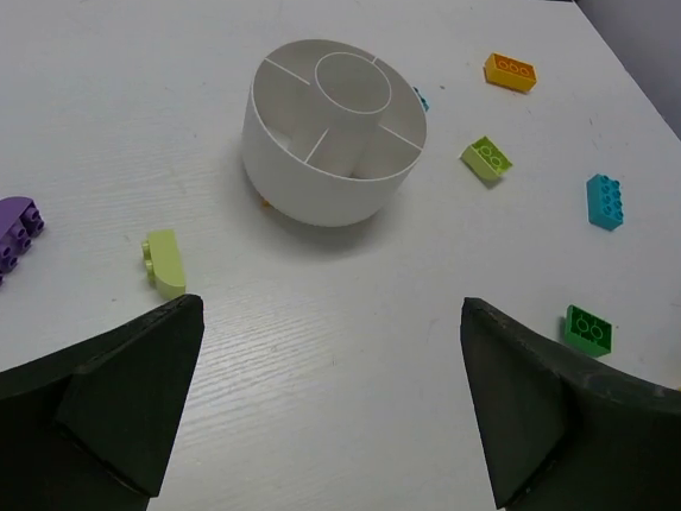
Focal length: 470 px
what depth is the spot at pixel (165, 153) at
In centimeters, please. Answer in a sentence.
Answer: The distance between the lens and the spot at pixel (165, 153) is 41.3 centimeters.
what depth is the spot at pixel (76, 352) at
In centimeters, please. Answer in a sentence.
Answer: The distance between the lens and the spot at pixel (76, 352) is 9.6 centimeters.
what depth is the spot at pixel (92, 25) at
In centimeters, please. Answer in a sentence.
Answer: The distance between the lens and the spot at pixel (92, 25) is 45.2 centimeters.
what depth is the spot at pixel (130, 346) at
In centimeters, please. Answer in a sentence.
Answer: The distance between the lens and the spot at pixel (130, 346) is 10.2 centimeters.
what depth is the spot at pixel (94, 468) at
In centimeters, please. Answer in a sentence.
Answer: The distance between the lens and the spot at pixel (94, 468) is 8.8 centimeters.
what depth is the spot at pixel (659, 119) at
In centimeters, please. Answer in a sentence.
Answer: The distance between the lens and the spot at pixel (659, 119) is 70.1 centimeters.
